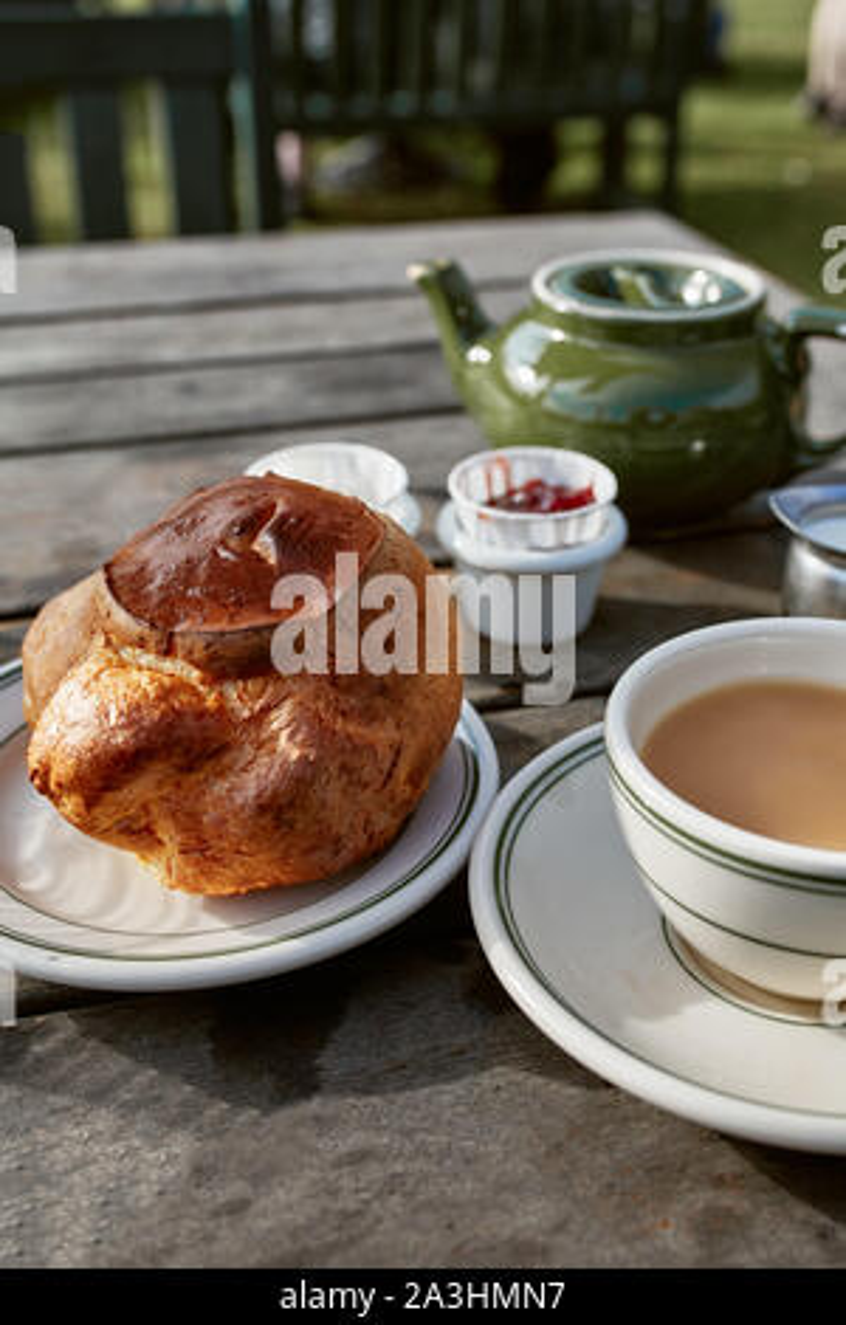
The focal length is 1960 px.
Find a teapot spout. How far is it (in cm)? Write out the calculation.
Location: (452, 308)
Edge pixels: (435, 260), (461, 373)
Span in the image = sqrt((461 - 435)**2 + (373 - 260)**2) = 116 px
Physical span ~ 4.3 cm
Depth = focal length * physical span / span in the image = 1960 * 4.3 / 116 = 72.7 cm
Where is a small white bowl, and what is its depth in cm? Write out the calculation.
Location: (511, 582)
Edge pixels: (458, 584), (602, 576)
Span in the image = sqrt((602 - 458)**2 + (584 - 576)**2) = 144 px
Physical span ~ 4.7 cm
Depth = focal length * physical span / span in the image = 1960 * 4.7 / 144 = 64.0 cm
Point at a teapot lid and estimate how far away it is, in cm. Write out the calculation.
Location: (647, 286)
Edge pixels: (534, 283), (762, 288)
Span in the image = sqrt((762 - 534)**2 + (288 - 283)**2) = 228 px
Physical span ~ 8.3 cm
Depth = focal length * physical span / span in the image = 1960 * 8.3 / 228 = 71.4 cm
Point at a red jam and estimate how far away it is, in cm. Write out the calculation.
Location: (542, 497)
Edge pixels: (486, 503), (593, 494)
Span in the image = sqrt((593 - 486)**2 + (503 - 494)**2) = 107 px
Physical span ~ 3.6 cm
Depth = focal length * physical span / span in the image = 1960 * 3.6 / 107 = 65.9 cm
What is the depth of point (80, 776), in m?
0.504
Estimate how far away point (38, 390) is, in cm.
85.3
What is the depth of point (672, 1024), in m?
0.488
